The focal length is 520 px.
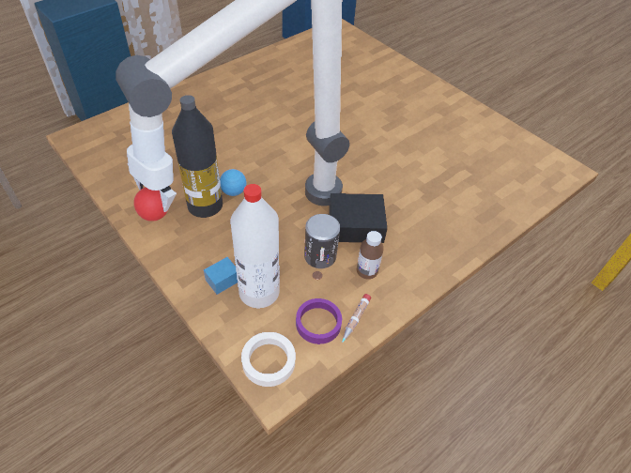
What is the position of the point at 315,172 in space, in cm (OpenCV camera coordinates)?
(0.1, -15.4, 125.2)

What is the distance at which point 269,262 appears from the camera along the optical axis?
3.273ft

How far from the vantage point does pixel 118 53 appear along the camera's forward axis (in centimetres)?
236.5

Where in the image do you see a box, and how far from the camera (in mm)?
[359,215], 1215 mm

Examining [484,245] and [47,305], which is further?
[47,305]

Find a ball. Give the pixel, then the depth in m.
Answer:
(233, 182), 1.261 m

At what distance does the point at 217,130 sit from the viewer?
147.0 centimetres

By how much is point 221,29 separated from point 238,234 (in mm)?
343

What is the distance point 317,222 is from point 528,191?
23.62 inches

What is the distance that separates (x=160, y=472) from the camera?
1.566m

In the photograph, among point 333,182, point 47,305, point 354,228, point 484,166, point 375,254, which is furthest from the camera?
point 47,305

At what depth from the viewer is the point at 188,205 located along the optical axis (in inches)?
49.32

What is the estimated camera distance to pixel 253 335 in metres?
1.063

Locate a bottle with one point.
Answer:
(197,160)

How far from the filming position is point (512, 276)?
2.104 m

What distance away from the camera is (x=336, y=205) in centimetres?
123.1

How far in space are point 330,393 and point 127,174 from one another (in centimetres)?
96.9

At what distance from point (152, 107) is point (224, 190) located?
0.434 m

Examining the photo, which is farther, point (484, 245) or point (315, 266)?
point (484, 245)

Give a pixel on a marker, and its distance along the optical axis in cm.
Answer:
(357,315), 108.6 cm

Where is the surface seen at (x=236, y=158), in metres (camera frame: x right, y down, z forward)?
(-0.214, -0.211, 1.401)
